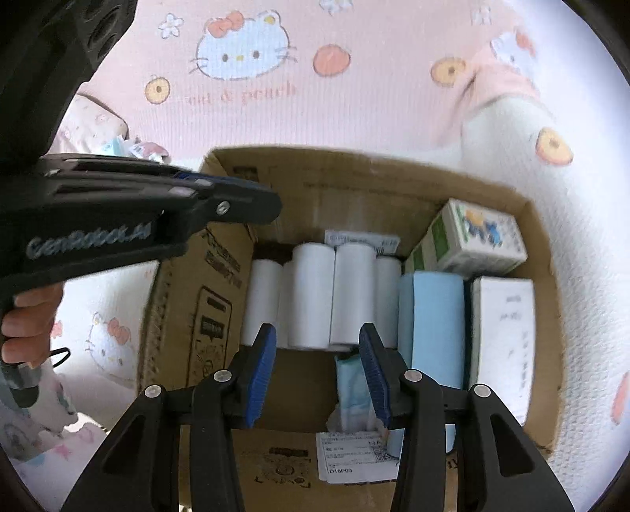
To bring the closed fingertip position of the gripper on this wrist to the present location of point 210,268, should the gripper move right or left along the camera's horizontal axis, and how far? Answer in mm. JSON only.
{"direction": "left", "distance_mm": 83}

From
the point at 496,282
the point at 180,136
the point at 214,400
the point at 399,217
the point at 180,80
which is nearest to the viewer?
the point at 214,400

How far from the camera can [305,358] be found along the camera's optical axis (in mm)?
271

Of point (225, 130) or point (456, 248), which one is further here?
point (225, 130)

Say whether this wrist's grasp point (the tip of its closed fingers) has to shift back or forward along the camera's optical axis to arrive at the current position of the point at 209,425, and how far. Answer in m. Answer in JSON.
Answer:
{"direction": "back", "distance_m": 0.073}

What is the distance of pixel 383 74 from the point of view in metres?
0.324

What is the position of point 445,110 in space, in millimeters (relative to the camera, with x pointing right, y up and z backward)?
(248, 289, -337)

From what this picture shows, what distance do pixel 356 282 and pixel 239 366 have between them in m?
0.160

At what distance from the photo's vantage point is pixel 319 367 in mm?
267

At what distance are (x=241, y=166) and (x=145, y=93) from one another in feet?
1.472

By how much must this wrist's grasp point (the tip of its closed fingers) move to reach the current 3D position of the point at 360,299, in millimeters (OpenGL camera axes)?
(43, 3, -94)

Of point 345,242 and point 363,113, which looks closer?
point 345,242

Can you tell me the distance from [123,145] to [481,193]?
60.3 cm

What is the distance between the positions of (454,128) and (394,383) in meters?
0.460

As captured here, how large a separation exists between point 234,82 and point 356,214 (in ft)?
1.251

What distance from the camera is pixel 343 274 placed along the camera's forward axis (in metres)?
0.237

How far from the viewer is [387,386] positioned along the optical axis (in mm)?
77

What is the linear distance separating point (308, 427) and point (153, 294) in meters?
0.226

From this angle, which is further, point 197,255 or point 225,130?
point 225,130

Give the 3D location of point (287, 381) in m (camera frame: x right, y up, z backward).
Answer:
(-0.031, -0.139, -0.259)

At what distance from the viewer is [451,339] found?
0.512 ft

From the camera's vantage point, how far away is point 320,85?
0.359 meters

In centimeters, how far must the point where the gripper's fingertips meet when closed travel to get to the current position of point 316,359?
16.0

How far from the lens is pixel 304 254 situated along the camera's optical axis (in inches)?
9.48

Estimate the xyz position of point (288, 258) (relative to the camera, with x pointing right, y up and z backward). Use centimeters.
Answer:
(-3.0, 0.7, -27.3)

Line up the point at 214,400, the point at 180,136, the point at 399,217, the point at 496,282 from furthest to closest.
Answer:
the point at 180,136, the point at 399,217, the point at 496,282, the point at 214,400

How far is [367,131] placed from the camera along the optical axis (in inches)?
15.98
